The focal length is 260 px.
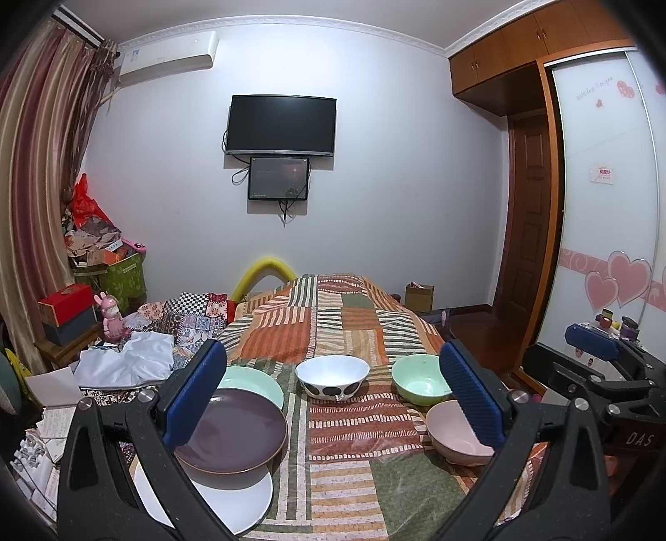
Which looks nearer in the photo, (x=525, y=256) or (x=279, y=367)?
(x=279, y=367)

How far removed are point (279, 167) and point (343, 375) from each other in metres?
1.413

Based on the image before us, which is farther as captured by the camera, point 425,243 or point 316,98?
point 425,243

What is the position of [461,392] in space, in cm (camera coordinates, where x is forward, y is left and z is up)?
(8.6, -5.2, -5.0)

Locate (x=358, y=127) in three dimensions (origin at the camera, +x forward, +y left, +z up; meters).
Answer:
(1.651, -0.180, 1.025)

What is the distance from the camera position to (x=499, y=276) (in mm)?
2143

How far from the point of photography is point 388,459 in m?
0.293

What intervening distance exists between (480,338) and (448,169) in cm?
143.6

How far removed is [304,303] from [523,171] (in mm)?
2271

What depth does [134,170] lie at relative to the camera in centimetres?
137.0

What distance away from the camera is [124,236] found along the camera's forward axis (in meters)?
1.462

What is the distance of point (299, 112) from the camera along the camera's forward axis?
1479 mm

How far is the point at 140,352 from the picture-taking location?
69.1cm

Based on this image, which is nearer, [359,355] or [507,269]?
[359,355]

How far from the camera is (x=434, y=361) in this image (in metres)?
0.510

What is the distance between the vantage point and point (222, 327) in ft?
3.423

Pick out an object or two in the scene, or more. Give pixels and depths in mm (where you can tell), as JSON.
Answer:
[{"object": "patchwork bedspread", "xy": [341, 479], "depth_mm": 259}, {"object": "TV", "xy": [280, 124], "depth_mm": 1479}, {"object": "mint bowl", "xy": [418, 384], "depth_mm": 486}, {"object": "pink bowl", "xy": [454, 437], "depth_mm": 320}, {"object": "purple plate", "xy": [237, 433], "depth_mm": 321}, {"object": "white plate", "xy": [233, 503]}]

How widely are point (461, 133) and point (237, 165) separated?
6.083ft
